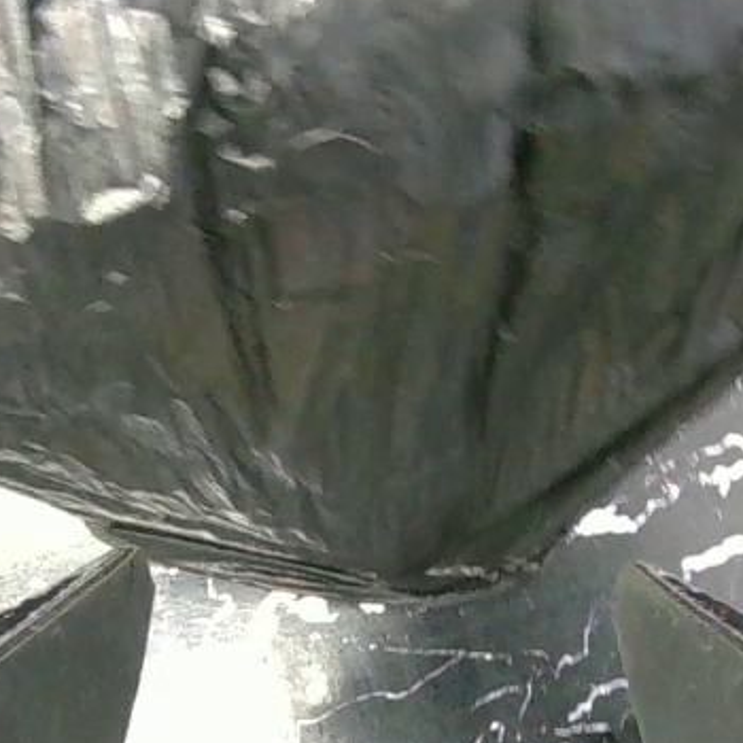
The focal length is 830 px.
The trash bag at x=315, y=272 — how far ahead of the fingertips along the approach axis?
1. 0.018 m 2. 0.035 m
1
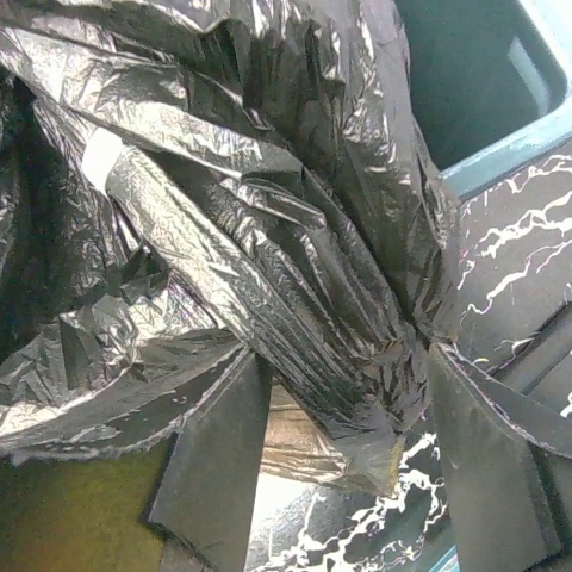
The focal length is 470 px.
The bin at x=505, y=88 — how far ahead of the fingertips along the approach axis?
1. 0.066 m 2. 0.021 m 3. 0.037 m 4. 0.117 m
4
